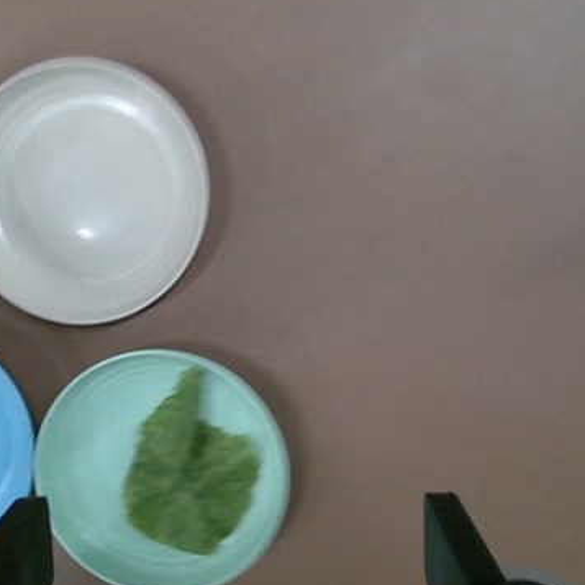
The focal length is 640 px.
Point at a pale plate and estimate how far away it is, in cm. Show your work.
Pixel: (82, 167)
Edges: (81, 58), (81, 323)
Apparent span = 323 - 58 = 265 px
Actual span ≈ 19.6 cm
Distance = focal length · actual span / apparent span = 640 · 19.6 / 265 = 47.3 cm
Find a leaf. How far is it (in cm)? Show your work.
Pixel: (195, 471)
Edges: (142, 428), (246, 510)
Apparent span = √((246 - 142)² + (510 - 428)²) = 132 px
Actual span ≈ 10.2 cm
Distance = focal length · actual span / apparent span = 640 · 10.2 / 132 = 49.5 cm
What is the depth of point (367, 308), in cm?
48.9
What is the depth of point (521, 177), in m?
0.470
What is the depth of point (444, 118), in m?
0.469
